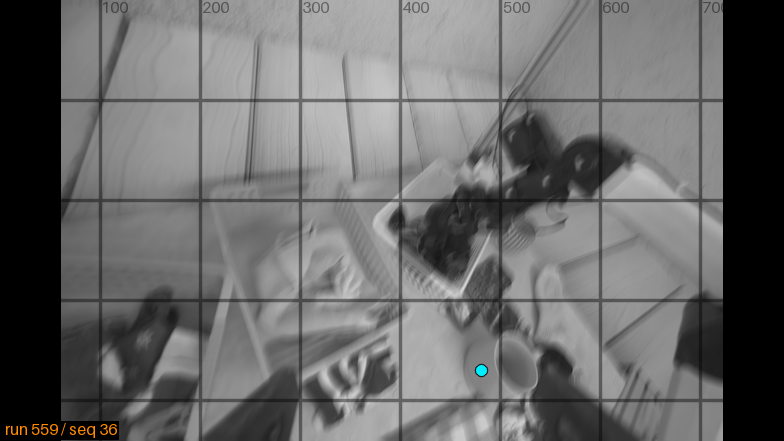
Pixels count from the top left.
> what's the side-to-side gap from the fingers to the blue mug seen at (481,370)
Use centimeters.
12.1 cm to the right
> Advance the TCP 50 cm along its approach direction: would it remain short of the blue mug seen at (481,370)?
no
